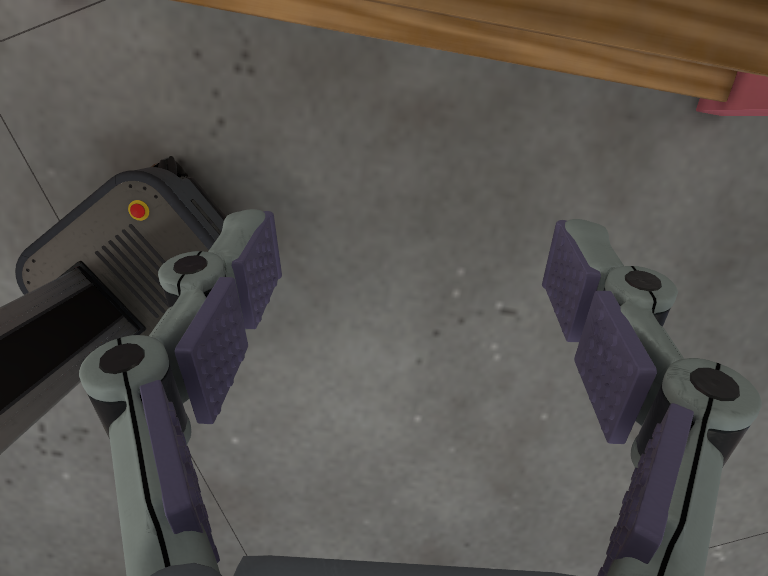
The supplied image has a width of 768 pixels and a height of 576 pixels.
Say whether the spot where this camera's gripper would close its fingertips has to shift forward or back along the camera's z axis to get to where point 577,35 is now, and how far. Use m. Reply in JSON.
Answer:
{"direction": "forward", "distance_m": 0.684}

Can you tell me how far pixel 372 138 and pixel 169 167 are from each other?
533mm

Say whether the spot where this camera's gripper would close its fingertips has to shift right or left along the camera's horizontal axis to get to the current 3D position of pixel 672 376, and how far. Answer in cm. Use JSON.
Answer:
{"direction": "right", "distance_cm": 4.4}

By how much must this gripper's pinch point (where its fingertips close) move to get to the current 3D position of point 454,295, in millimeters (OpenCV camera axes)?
(205, 28, 1360)

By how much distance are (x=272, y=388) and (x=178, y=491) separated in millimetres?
1579

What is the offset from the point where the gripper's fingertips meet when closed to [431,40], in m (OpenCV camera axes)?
(0.104, -0.574, 1.026)

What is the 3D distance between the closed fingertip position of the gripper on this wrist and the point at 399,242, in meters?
1.31

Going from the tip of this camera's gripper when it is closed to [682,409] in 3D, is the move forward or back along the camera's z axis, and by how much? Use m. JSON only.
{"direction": "back", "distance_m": 0.055}

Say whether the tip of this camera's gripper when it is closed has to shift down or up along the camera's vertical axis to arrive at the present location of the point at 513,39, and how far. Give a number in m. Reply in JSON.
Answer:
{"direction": "up", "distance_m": 0.578}

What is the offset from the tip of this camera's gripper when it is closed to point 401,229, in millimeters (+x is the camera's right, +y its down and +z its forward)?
(43, -163, 1292)

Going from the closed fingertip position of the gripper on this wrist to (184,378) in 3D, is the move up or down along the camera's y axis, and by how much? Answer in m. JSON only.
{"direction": "down", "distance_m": 0.024}

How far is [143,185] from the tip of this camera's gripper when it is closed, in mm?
1162

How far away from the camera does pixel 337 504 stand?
174.1 cm

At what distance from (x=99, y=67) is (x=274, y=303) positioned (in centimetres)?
76.4

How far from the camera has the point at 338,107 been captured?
1322 millimetres

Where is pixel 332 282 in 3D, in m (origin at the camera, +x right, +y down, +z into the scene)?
(-0.153, -0.016, 1.478)

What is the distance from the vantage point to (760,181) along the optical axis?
140.9 centimetres

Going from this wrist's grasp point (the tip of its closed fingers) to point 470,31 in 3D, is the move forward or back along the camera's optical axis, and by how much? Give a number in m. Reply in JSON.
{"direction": "forward", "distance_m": 1.022}

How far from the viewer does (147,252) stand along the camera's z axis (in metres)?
1.18

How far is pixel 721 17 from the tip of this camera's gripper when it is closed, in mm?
978
